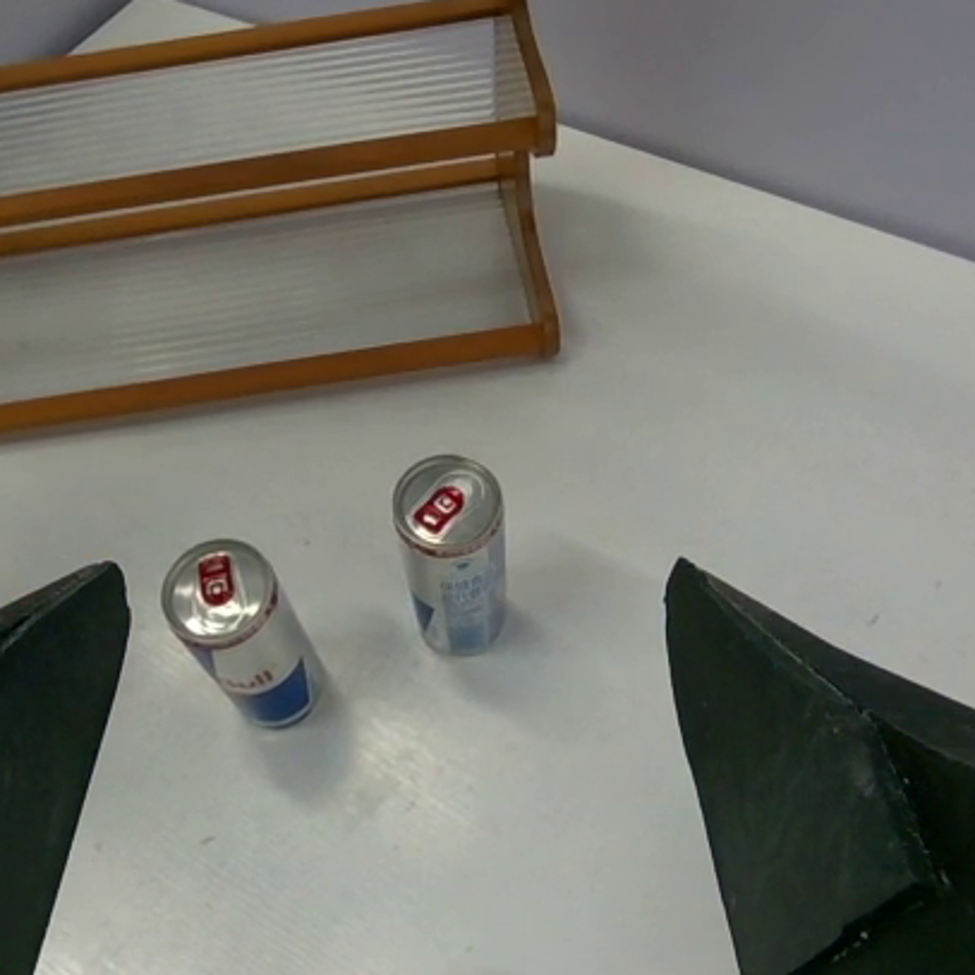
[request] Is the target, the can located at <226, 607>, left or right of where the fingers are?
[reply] Left, that's it.
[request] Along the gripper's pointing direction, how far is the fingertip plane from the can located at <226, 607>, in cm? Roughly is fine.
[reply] 14 cm more.
